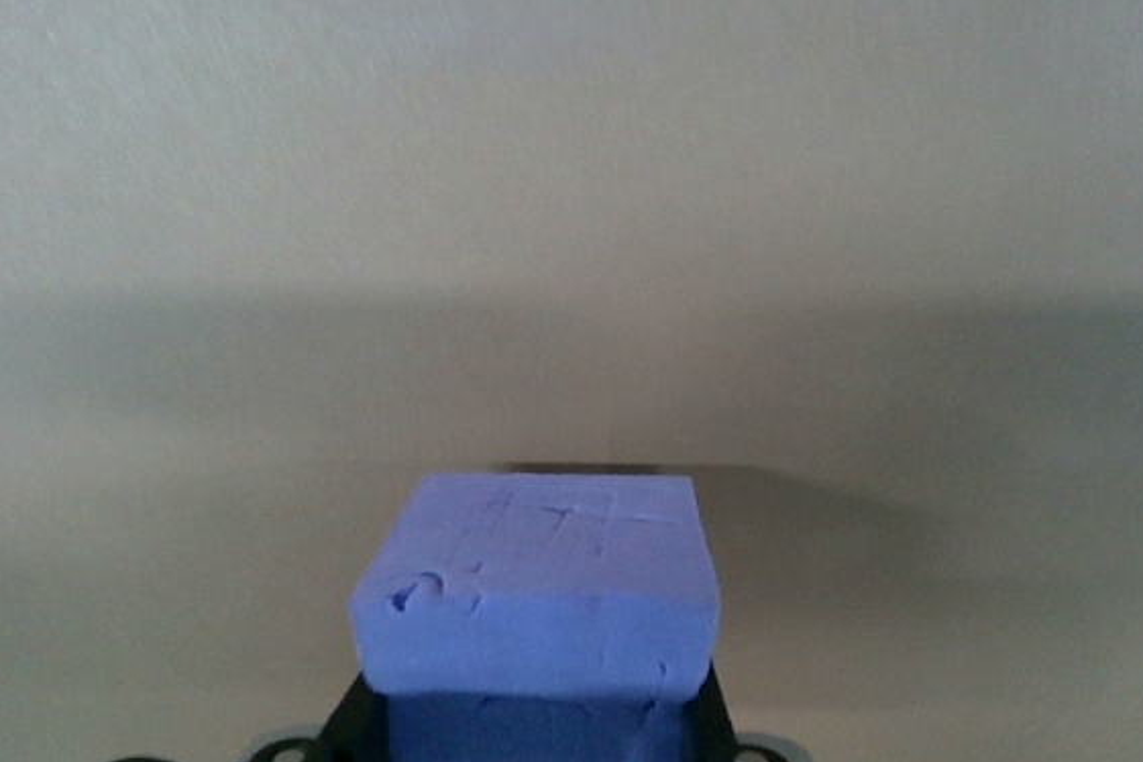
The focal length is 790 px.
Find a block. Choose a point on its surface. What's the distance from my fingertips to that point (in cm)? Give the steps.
Where the fingertips would meet: pixel (541, 714), depth ≈ 16.4 cm
Block: pixel (514, 585), depth ≈ 12.6 cm
Ahead = object depth − fingertip depth = 12.6 − 16.4 = -3.8 cm
Right of the fingertips ≈ -0.2 cm
Down from the fingertips ≈ -3.5 cm
Distance = √(ahead² + right² + down²) = √((-3.8)² + (-0.2)² + (-3.5)²) = 5.2 cm
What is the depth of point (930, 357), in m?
0.19
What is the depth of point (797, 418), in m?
0.20
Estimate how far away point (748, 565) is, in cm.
20.7
